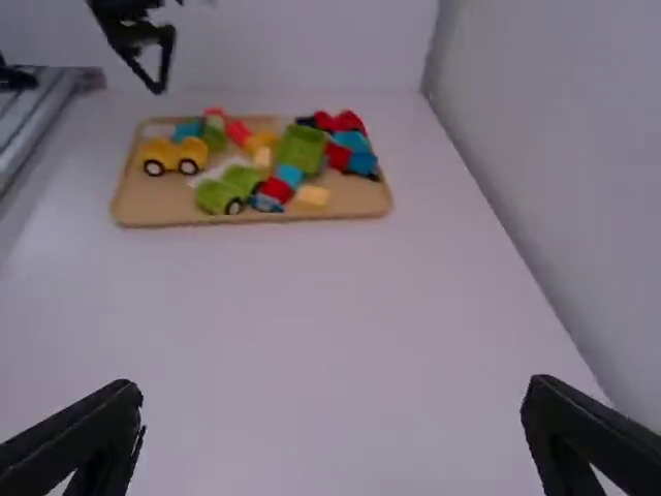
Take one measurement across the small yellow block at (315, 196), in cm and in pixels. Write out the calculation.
Physical size ~ 4.4 cm
Opposite edges: (296, 193), (328, 199)
Apparent size = sqrt((328 - 296)**2 + (199 - 193)**2) = 33 px
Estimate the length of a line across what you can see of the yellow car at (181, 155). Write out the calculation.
Physical size ~ 9.5 cm
Opposite edges: (139, 157), (208, 155)
Apparent size = sqrt((208 - 139)**2 + (157 - 155)**2) = 69 px
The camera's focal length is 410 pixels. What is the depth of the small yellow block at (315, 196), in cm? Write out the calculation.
Distance from the camera = focal length * physical size / apparent size = 410 * 4.4 / 33 = 54.7 cm
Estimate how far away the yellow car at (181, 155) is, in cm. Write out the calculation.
Distance from the camera = focal length * physical size / apparent size = 410 * 9.5 / 69 = 56.4 cm
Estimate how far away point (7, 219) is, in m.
0.507
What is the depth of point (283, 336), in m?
0.424
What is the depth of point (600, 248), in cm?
43.7
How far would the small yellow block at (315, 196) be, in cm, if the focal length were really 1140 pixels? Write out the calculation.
Distance from the camera = focal length * physical size / apparent size = 1140 * 4.4 / 33 = 152.0 cm
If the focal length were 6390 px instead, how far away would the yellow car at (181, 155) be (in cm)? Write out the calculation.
Distance from the camera = focal length * physical size / apparent size = 6390 * 9.5 / 69 = 879.8 cm
